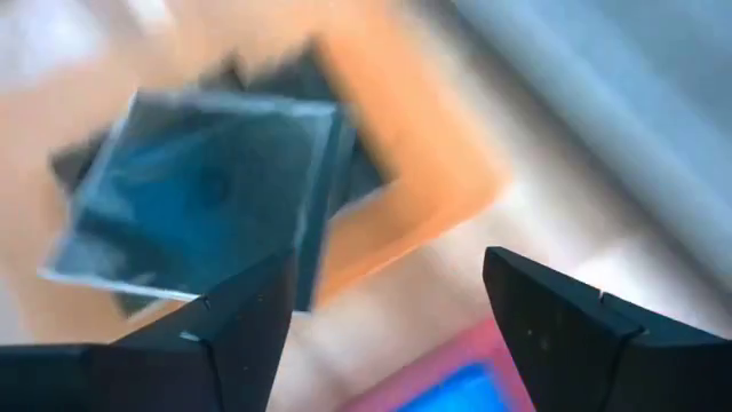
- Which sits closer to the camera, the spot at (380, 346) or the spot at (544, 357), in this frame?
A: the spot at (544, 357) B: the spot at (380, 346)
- A: the spot at (544, 357)
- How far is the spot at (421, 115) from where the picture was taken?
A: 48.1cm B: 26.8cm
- B: 26.8cm
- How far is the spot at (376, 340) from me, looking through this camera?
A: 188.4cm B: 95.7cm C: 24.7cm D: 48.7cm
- C: 24.7cm
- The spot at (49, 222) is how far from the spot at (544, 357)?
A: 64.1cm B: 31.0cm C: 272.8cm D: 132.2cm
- B: 31.0cm
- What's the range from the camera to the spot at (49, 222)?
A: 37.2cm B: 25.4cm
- B: 25.4cm
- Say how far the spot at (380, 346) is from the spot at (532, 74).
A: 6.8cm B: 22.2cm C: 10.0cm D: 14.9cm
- B: 22.2cm
